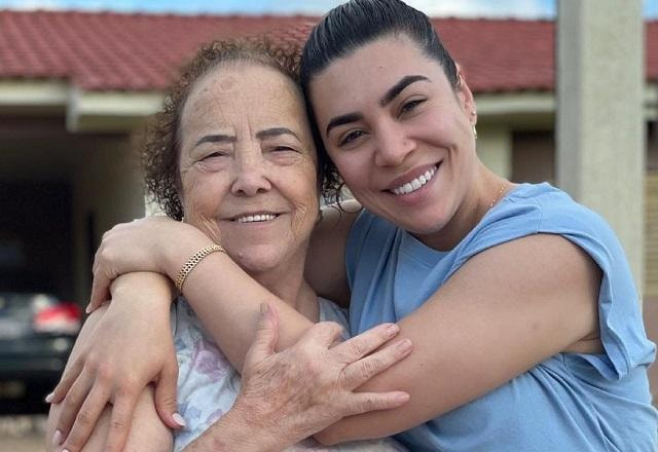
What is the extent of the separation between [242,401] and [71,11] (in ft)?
43.5

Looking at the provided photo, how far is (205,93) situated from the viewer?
7.65 ft

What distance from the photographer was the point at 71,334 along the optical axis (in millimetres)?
9750

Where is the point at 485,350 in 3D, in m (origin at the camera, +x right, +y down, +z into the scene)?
(0.29, 0.23, 2.00)

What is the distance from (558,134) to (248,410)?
4592 mm

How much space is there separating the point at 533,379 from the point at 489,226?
31 centimetres

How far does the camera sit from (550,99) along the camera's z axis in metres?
10.2

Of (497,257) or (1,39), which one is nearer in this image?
(497,257)

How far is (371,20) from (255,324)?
65cm

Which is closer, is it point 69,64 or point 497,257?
point 497,257

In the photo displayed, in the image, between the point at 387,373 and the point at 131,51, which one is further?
the point at 131,51

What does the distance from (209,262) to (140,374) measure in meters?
0.27

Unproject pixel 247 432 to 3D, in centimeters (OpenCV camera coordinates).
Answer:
(-15, 39, 204)

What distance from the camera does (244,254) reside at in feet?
7.59

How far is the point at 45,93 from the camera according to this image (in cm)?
1039

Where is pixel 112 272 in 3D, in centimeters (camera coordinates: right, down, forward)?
(-45, 10, 228)

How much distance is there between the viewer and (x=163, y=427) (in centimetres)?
213

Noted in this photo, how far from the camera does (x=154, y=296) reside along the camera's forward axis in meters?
2.20

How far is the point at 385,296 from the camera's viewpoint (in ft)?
7.70

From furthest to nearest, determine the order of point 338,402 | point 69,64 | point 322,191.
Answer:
point 69,64 > point 322,191 > point 338,402

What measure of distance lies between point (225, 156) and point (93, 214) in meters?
14.9

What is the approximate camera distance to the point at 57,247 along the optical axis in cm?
2144

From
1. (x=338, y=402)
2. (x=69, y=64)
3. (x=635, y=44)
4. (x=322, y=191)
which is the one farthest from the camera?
(x=69, y=64)
